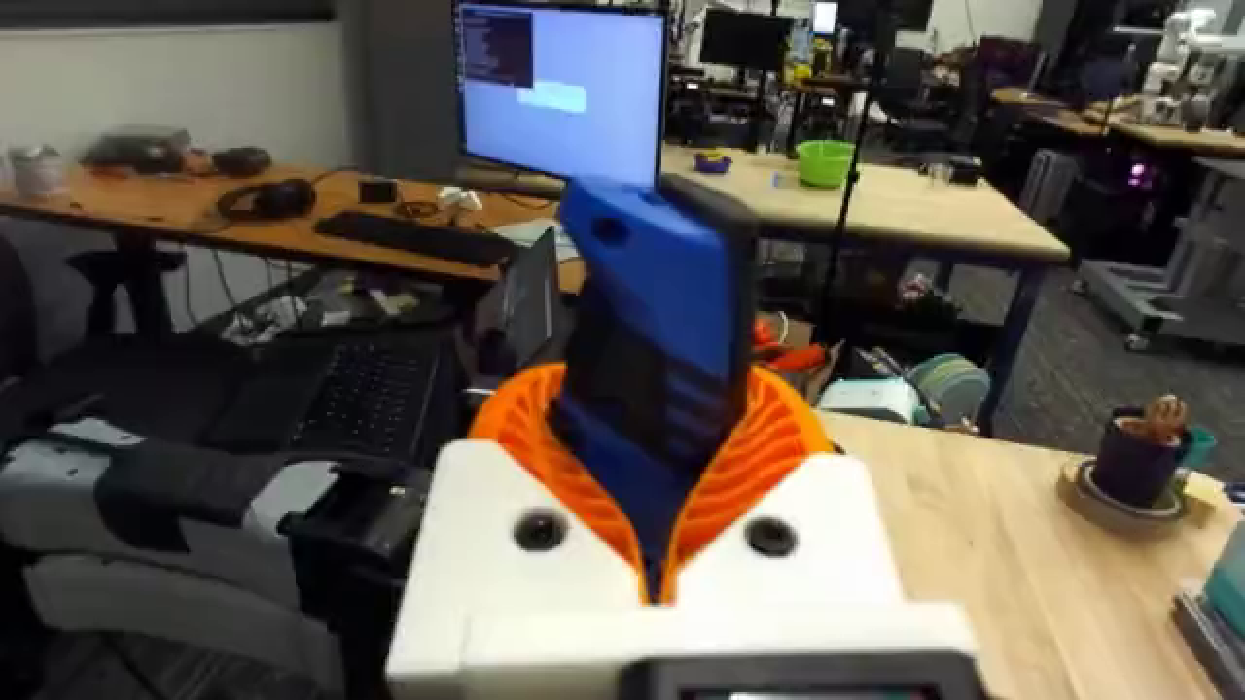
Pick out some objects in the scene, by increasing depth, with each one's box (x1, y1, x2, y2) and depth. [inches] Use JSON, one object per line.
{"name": "black keyboard", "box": [290, 338, 440, 459], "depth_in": 33.6}
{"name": "computer monitor", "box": [455, 2, 667, 187], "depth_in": 65.1}
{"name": "black keyboard", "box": [315, 210, 517, 266], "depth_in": 69.8}
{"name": "black headphones", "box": [216, 179, 317, 222], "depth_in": 71.9}
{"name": "green plastic basket", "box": [798, 140, 854, 189], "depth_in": 105.6}
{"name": "computer monitor", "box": [700, 10, 794, 72], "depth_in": 206.0}
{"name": "computer monitor", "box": [977, 35, 1045, 89], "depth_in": 253.2}

